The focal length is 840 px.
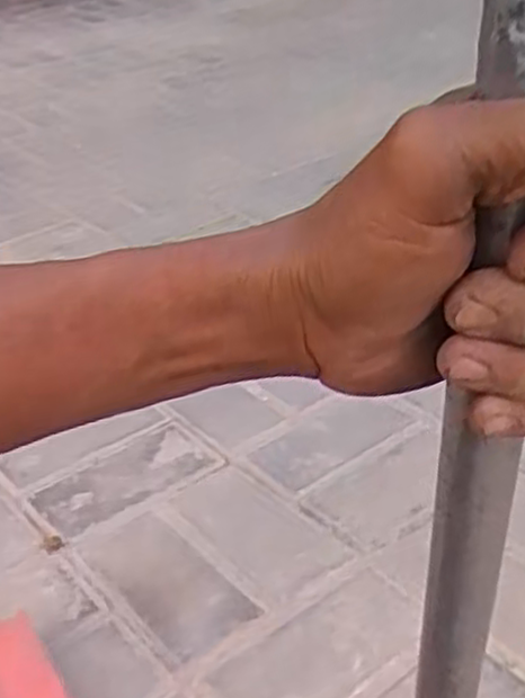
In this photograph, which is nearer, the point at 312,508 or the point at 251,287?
the point at 251,287

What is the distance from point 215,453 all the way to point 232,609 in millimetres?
236

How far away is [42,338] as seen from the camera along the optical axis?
0.800 feet

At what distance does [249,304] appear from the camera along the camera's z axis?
0.237 m

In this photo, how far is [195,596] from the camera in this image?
0.735m

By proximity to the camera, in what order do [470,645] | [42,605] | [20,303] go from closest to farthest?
1. [20,303]
2. [470,645]
3. [42,605]

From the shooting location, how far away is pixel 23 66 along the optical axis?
8.135 feet

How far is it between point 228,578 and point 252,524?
7.6 centimetres

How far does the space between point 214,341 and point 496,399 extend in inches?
3.21

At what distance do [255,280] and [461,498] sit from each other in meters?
0.101

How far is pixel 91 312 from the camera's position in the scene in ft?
0.796

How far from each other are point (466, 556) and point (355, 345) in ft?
0.323

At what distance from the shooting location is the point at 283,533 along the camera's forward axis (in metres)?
0.803

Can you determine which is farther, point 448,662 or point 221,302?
point 448,662

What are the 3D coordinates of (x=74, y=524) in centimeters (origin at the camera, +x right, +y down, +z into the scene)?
(-18.9, 17.7, 82.9)

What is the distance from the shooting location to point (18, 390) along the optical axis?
0.821ft

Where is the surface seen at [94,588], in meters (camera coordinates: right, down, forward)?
(-0.154, 0.219, 0.749)

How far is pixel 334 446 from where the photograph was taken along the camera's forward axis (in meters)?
0.926

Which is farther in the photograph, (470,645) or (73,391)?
(470,645)

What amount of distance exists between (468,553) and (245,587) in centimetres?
49.7

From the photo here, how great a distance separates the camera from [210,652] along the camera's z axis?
2.242 ft

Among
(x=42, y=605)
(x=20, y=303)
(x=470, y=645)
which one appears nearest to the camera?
(x=20, y=303)

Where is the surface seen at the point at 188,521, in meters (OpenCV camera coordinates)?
(-0.074, 0.173, 0.823)
